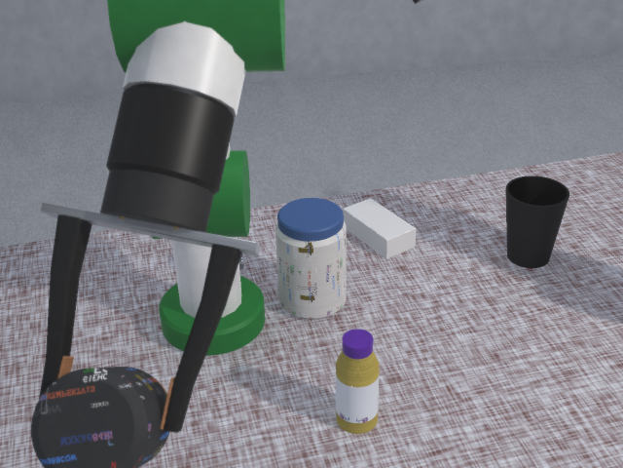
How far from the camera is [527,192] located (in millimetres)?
1095

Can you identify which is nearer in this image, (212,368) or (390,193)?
(212,368)

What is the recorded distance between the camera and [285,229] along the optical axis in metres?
0.951

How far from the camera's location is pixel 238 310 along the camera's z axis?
0.969m

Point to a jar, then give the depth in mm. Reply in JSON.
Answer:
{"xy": [99, 419], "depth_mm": 455}

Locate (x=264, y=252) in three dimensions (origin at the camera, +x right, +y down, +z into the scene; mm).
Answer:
(-64, 24, 1132)

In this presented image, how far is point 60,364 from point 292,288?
1.644 ft

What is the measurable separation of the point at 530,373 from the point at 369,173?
1875mm

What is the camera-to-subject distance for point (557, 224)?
105.1cm

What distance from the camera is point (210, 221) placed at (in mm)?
874

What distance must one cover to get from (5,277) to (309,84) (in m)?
2.428

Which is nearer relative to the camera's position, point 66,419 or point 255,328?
point 66,419

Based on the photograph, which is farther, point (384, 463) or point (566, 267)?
point (566, 267)

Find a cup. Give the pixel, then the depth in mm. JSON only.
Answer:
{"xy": [533, 220], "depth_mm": 1038}

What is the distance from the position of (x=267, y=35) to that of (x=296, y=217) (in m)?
0.467

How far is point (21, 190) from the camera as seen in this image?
271.3 centimetres

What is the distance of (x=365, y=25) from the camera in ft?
11.089

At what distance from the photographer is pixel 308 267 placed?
960 mm

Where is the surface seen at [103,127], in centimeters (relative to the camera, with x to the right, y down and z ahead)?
(-77.0, -39.5, 310.1)
